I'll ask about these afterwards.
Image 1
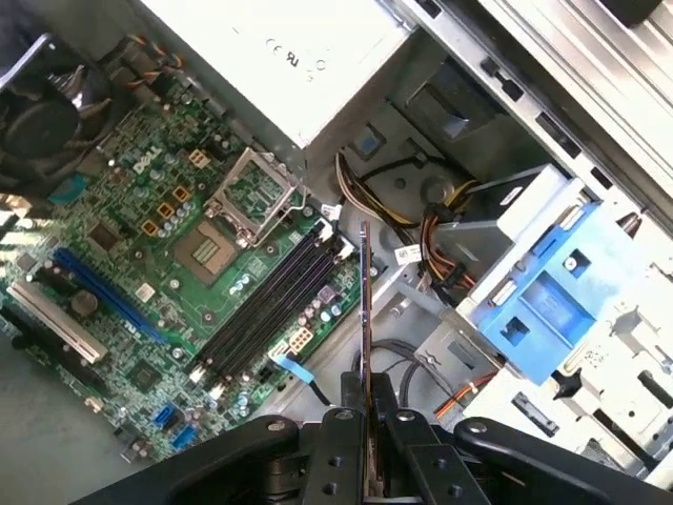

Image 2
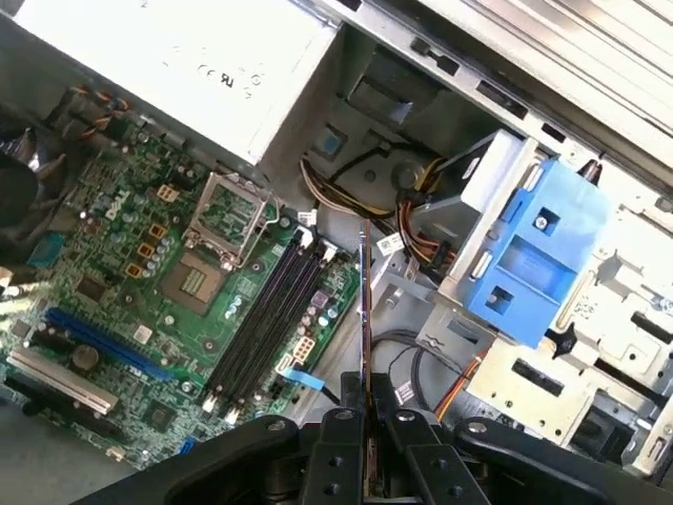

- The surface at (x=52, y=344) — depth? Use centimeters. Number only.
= 32.8
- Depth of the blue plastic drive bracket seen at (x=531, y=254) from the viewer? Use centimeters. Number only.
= 20.1
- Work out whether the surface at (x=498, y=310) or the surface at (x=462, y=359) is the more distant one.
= surface at (x=462, y=359)
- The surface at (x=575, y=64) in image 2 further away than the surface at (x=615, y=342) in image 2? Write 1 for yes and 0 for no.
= 1
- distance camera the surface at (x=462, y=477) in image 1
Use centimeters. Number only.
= 8.4
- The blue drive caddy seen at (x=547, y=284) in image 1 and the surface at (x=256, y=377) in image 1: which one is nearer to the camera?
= blue drive caddy seen at (x=547, y=284) in image 1
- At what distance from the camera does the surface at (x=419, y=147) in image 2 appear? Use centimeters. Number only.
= 34.8
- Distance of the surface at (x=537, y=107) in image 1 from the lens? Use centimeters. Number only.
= 19.2
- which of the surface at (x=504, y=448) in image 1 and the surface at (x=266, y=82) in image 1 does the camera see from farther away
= surface at (x=266, y=82) in image 1
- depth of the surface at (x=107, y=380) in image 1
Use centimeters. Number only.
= 33.9
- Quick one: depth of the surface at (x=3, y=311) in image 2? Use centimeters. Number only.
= 33.2
